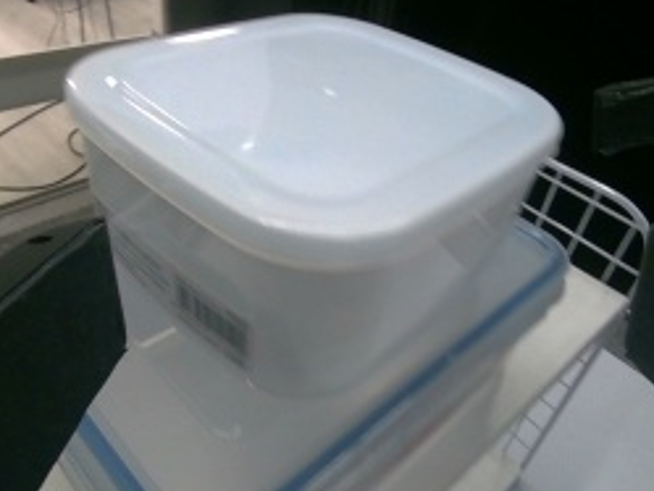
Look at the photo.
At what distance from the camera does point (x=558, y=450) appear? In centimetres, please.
47.5
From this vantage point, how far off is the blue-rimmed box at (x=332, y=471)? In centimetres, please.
14.6
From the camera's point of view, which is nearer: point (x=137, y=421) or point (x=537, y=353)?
point (x=137, y=421)
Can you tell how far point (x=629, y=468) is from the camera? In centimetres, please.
46.9
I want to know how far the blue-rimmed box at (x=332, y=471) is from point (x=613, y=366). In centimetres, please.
50.6
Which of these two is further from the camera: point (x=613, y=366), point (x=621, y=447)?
point (x=613, y=366)
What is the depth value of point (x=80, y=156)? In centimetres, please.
189.1
